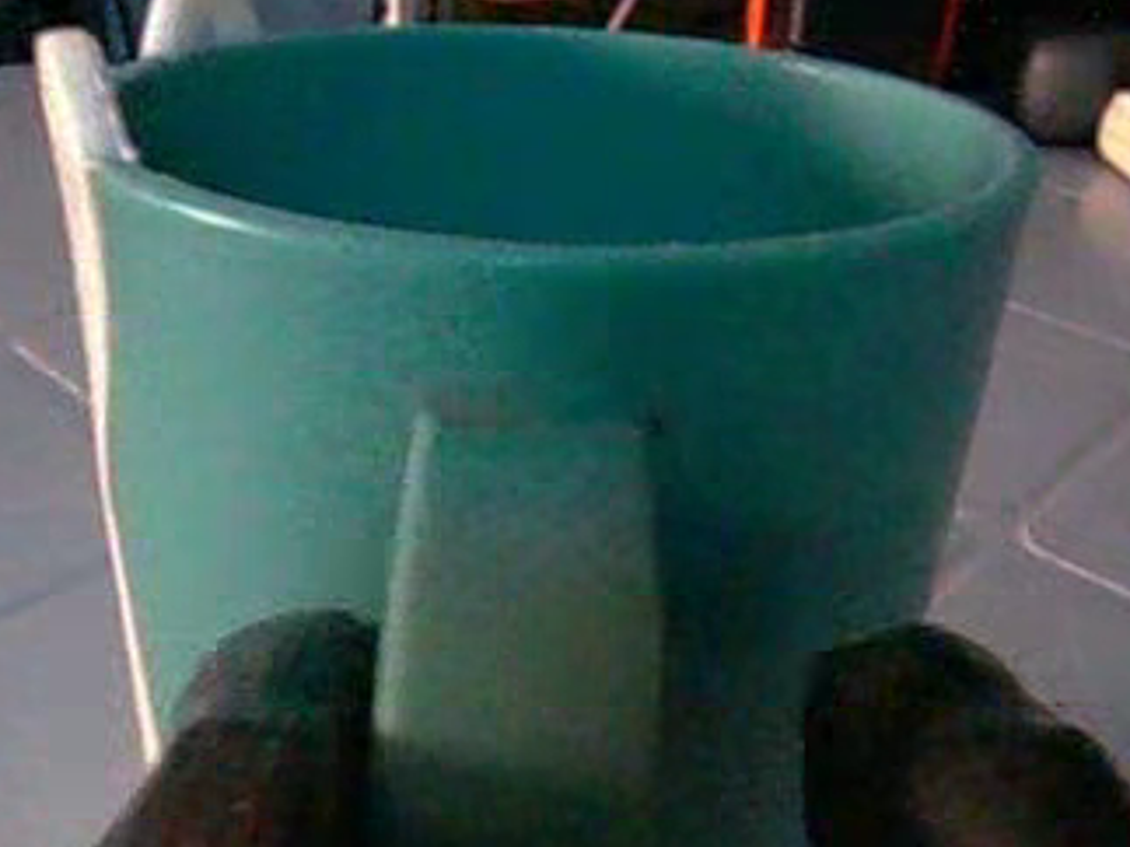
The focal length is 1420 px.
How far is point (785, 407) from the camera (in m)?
0.102
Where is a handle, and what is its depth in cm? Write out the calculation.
Pixel: (516, 694)
Edges: (374, 827), (647, 837)
Span in pixels = √((647 - 374)² + (837 - 827)²) = 273 px
True span ≈ 1.5 cm
Depth = focal length × true span / span in pixels = 1420 × 1.5 / 273 = 7.8 cm
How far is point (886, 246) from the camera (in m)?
0.101
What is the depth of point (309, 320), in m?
0.099
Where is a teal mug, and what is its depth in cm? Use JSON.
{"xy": [547, 351], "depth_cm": 9.5}
